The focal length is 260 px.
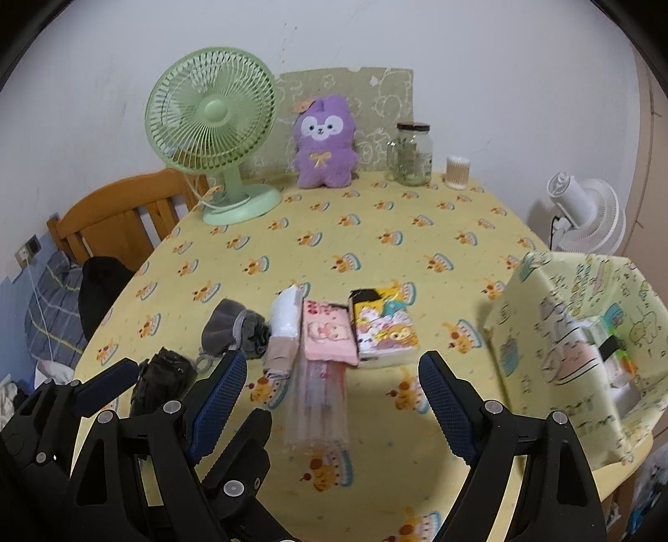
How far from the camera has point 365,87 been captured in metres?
0.47

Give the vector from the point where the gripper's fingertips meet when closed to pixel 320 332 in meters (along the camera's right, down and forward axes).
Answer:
(-0.011, 0.001, 0.076)

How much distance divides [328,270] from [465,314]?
0.17 meters

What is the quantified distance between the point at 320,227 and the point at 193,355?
0.27m

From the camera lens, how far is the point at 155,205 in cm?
63.1

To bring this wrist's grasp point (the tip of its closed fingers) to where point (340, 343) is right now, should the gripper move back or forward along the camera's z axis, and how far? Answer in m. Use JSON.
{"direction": "forward", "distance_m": 0.068}

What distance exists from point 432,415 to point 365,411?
5.2cm

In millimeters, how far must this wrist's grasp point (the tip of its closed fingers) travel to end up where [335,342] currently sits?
69

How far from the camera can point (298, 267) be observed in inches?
12.69

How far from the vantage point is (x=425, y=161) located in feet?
1.58

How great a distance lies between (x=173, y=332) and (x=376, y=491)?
25.7 cm

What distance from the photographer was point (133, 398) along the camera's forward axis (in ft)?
0.51

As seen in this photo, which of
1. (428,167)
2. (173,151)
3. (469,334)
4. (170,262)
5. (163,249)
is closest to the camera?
(469,334)

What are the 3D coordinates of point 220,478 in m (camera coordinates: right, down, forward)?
(-0.038, 0.065, 0.063)

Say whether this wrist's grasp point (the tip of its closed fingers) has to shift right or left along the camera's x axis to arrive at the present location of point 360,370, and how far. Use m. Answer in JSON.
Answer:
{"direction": "right", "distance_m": 0.023}

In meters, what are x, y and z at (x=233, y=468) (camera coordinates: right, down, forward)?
(-0.035, 0.065, 0.070)

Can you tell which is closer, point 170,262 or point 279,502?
point 279,502

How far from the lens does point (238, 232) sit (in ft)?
1.38

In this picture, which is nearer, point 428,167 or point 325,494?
point 325,494

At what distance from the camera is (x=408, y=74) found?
43.5 cm

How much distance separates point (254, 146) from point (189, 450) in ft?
1.44

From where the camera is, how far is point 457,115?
19.31 inches

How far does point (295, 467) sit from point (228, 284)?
23.3cm

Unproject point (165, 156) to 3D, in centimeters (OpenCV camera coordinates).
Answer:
(-25.8, -20.1, 30.1)

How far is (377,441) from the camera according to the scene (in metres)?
0.16

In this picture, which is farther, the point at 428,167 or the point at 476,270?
the point at 428,167

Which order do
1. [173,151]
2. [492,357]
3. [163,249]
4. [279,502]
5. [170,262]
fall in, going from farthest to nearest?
[163,249], [170,262], [173,151], [492,357], [279,502]
